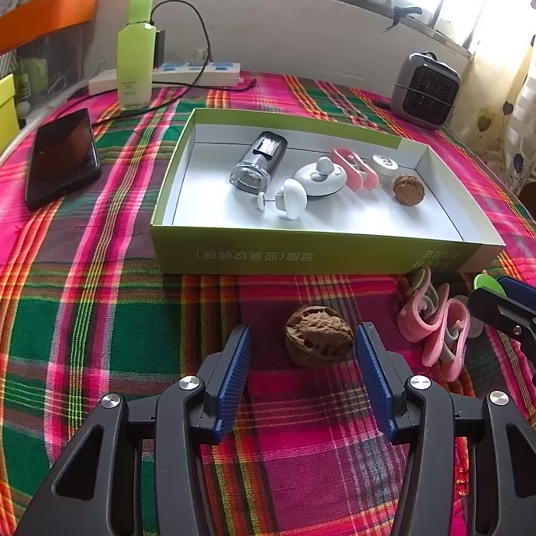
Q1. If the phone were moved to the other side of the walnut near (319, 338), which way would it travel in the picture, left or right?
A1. Right

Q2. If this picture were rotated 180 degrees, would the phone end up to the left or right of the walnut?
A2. Right

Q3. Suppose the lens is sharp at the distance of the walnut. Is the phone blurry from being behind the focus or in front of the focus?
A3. Behind the focus

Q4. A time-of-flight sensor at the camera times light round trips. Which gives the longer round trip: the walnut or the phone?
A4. The phone

